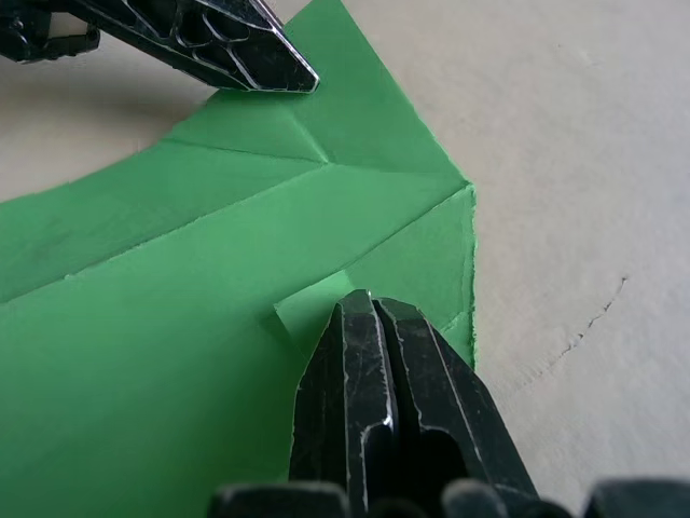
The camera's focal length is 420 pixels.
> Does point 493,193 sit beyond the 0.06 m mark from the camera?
yes
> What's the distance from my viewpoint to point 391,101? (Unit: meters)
It's 0.142 m away.
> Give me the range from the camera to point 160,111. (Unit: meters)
I'd say 0.147 m.
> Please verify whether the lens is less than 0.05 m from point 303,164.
no
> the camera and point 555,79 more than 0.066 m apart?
yes
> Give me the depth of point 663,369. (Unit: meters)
Looks like 0.103 m.
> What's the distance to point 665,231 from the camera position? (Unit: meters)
I'd estimate 0.122 m.
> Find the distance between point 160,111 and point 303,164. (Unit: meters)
approx 0.060 m
